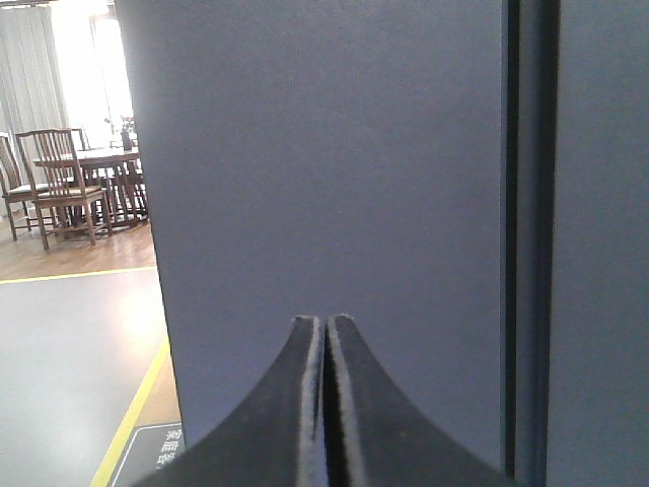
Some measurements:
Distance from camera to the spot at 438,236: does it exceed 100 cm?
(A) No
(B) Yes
(A) No
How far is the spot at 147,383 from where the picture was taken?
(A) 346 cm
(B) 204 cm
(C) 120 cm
(B) 204 cm
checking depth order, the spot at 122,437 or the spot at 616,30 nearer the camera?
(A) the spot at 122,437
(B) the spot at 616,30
(B) the spot at 616,30
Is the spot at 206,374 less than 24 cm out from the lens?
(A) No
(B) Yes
(A) No
